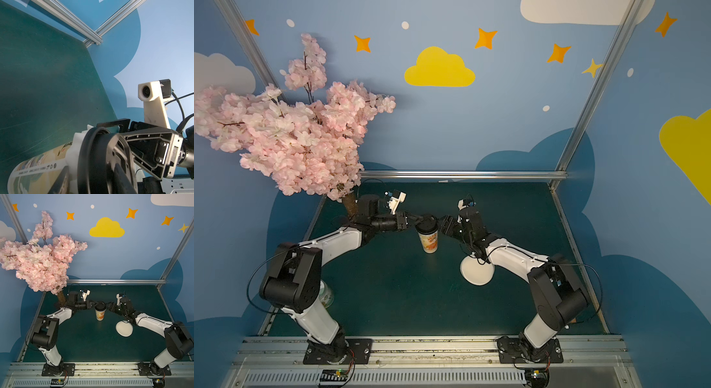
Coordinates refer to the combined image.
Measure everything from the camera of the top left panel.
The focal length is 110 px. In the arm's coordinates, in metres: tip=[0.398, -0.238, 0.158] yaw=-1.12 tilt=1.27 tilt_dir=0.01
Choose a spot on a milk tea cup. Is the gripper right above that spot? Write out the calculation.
Milk tea cup: at (39, 168)
Spot straight below the gripper: (92, 163)
Error right in the image ≈ -0.010 m
Error up in the image ≈ -0.002 m
Image right, in the arm's axes = (cos(yaw), sin(yaw)) = (cos(-1.12), sin(-1.12)) = (0.436, -0.900)
Image up, in the arm's axes = (-sin(yaw), cos(yaw)) = (0.900, 0.436)
Move = error right * image right + error up * image up = -0.010 * (0.436, -0.900) + (-0.002) * (0.900, 0.436) = (-0.006, 0.008) m
New position = tip + move = (0.398, -0.238) + (-0.006, 0.008) = (0.392, -0.230) m
Distance to move = sqrt((-0.006)^2 + 0.008^2) = 0.010 m
Lined up (within 0.02 m)? 0.010 < 0.02, so yes
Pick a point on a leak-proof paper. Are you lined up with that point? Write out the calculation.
Leak-proof paper: at (77, 139)
Spot straight below the gripper: (92, 163)
Error right in the image ≈ -0.010 m
Error up in the image ≈ 0.018 m
Image right, in the arm's axes = (cos(yaw), sin(yaw)) = (cos(-1.12), sin(-1.12)) = (0.436, -0.900)
Image up, in the arm's axes = (-sin(yaw), cos(yaw)) = (0.900, 0.436)
Move = error right * image right + error up * image up = -0.010 * (0.436, -0.900) + 0.018 * (0.900, 0.436) = (0.012, 0.017) m
New position = tip + move = (0.398, -0.238) + (0.012, 0.017) = (0.410, -0.221) m
Distance to move = sqrt(0.012^2 + 0.017^2) = 0.021 m
Lined up (within 0.02 m)? 0.021 >= 0.02, so no
